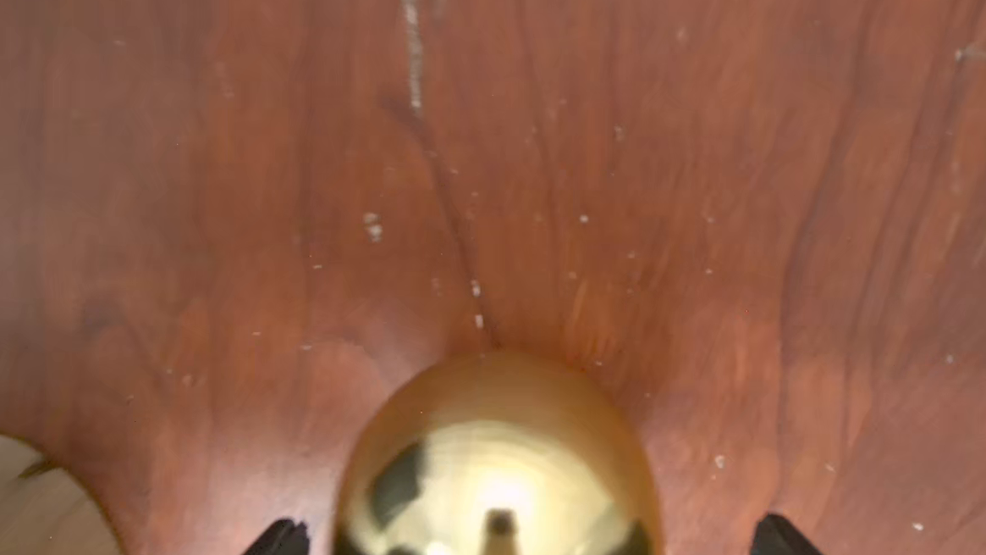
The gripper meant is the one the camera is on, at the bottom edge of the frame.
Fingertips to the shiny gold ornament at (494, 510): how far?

1.6cm.

